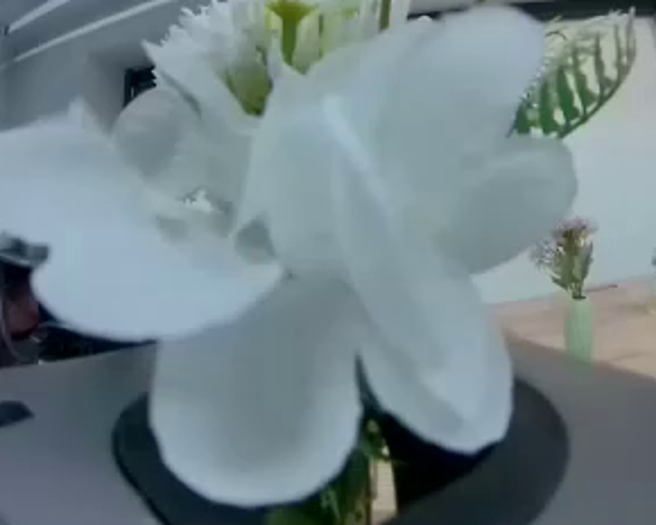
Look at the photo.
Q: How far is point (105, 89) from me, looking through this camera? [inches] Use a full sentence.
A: Point (105, 89) lies at roughly 53in from the camera.
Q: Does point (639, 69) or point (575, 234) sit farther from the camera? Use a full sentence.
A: From the camera's viewpoint, the farther of point (639, 69) and point (575, 234) is point (639, 69).
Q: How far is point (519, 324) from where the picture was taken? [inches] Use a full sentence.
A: The camera is separated from point (519, 324) by 32in.
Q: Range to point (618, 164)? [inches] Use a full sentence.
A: The photo places point (618, 164) at a depth of 42in.
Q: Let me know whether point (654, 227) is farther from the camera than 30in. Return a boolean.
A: true
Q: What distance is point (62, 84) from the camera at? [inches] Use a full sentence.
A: From the lens, point (62, 84) is about 50in away.
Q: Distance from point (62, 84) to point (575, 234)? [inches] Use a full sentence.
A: The distance separating point (575, 234) and point (62, 84) is roughly 80in.
